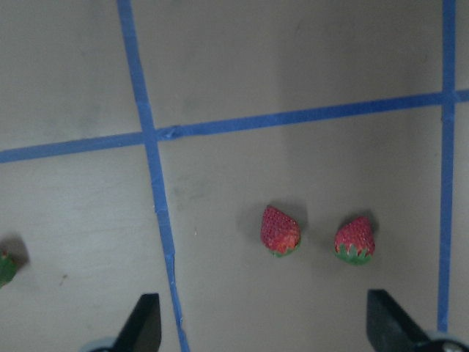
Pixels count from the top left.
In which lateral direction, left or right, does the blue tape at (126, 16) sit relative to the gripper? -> left
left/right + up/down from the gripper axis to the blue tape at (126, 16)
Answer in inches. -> left by 3.6 in, up by 6.5 in
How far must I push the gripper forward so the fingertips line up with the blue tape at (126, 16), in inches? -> 4.0 in
